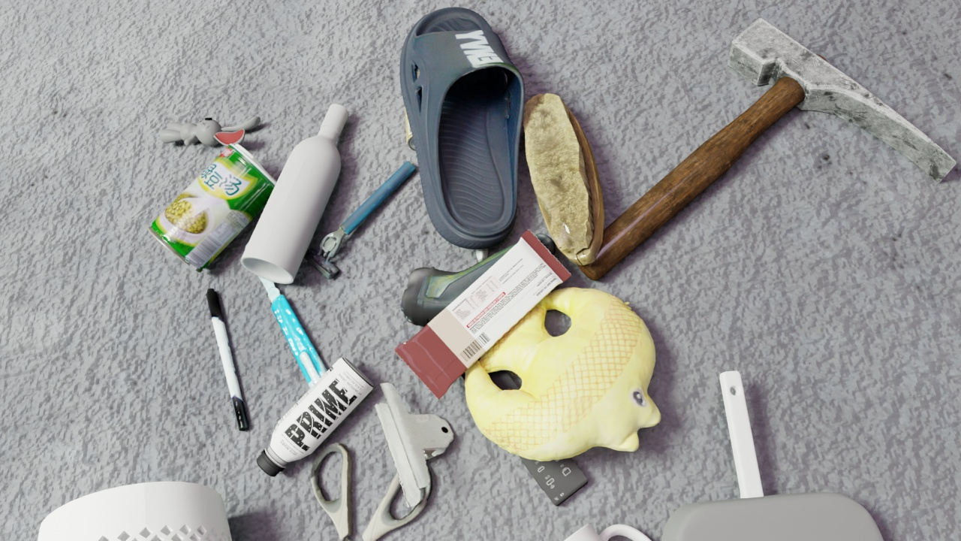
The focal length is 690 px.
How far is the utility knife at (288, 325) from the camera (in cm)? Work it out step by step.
Edge pixels: (261, 276), (315, 384)
Physical span across the view ~ 11.7 cm
Apparent span = sqrt((315 - 261)**2 + (384 - 276)**2) = 121 px
Depth = focal length * physical span / apparent span = 690 * 11.7 / 121 = 66.7 cm
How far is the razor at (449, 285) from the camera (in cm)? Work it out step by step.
Edge pixels: (402, 313), (546, 234)
Physical span across the view ~ 14.8 cm
Apparent span = sqrt((546 - 402)**2 + (313 - 234)**2) = 164 px
Depth = focal length * physical span / apparent span = 690 * 14.8 / 164 = 62.3 cm
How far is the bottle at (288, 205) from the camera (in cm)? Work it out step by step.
Edge pixels: (340, 104), (263, 277)
Physical span across the view ~ 18.9 cm
Apparent span = sqrt((340 - 263)**2 + (277 - 104)**2) = 189 px
Depth = focal length * physical span / apparent span = 690 * 18.9 / 189 = 69.0 cm
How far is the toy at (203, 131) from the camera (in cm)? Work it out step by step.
Edge pixels: (160, 131), (253, 129)
Physical span across the view ~ 10.2 cm
Apparent span = sqrt((253 - 160)**2 + (131 - 129)**2) = 93 px
Depth = focal length * physical span / apparent span = 690 * 10.2 / 93 = 75.7 cm
